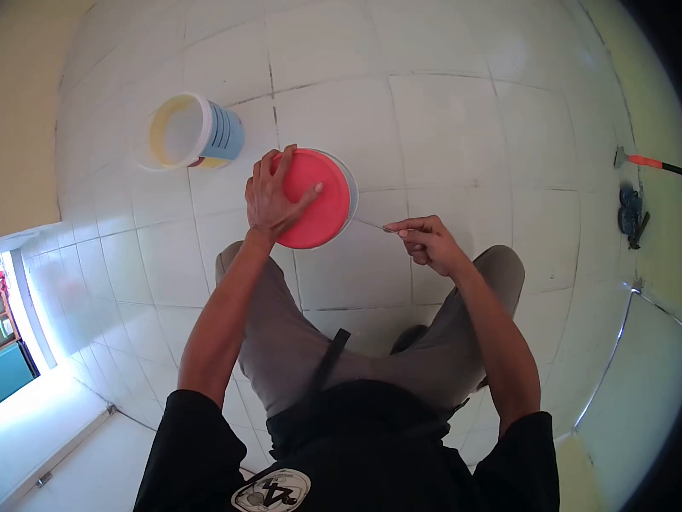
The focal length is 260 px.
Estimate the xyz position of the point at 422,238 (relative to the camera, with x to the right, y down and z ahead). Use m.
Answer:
(0.140, -0.029, 0.433)

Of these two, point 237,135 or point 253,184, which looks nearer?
point 253,184

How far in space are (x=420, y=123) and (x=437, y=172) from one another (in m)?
0.128

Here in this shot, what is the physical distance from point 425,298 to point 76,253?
157.2 cm

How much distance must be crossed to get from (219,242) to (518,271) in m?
0.760

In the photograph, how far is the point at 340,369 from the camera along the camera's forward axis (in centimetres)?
43.3

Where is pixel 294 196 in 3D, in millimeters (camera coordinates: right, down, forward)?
(-81, -105, 451)

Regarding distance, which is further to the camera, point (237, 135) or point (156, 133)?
point (237, 135)

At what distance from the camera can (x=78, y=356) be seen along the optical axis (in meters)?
1.135

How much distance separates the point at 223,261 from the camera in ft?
1.543

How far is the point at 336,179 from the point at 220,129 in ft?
1.008

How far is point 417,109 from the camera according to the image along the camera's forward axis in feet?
1.841

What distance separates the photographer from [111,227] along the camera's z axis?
2.486ft

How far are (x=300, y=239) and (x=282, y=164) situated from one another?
5.33 inches

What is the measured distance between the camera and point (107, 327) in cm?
91.5

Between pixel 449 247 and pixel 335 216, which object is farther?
pixel 335 216

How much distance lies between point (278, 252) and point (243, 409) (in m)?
0.677

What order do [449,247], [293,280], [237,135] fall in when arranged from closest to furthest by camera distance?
[449,247] → [237,135] → [293,280]

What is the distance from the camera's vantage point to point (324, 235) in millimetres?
463

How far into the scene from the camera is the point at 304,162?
44.1 cm

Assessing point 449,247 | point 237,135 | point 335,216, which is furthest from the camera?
point 237,135

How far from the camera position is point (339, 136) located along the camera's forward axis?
1.991 feet

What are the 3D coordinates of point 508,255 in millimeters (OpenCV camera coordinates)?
(345, -1, 457)
